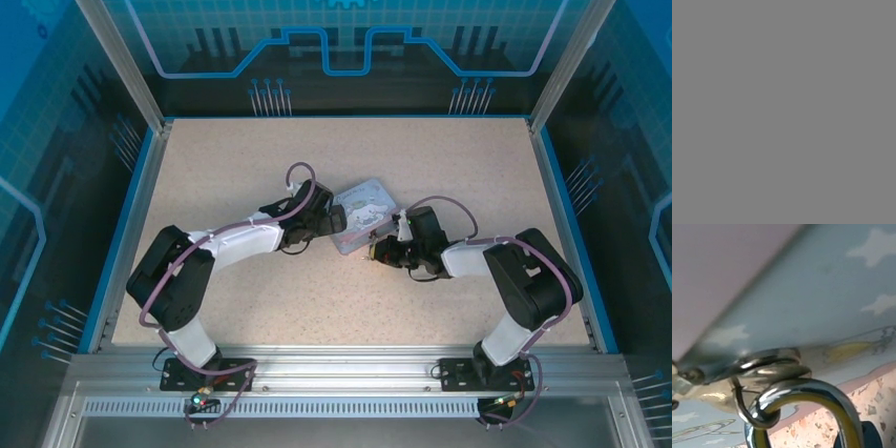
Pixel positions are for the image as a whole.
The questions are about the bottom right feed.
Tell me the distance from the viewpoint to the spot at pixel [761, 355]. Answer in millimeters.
Depth: 68 mm.
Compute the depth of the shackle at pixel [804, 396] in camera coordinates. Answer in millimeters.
Close to 68 mm.
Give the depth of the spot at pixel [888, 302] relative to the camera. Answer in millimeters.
It's 60 mm away.
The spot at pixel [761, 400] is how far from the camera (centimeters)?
Depth: 7.0 cm.
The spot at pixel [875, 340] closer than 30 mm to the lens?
No
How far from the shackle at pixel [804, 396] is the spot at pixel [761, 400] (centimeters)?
~0.8 cm
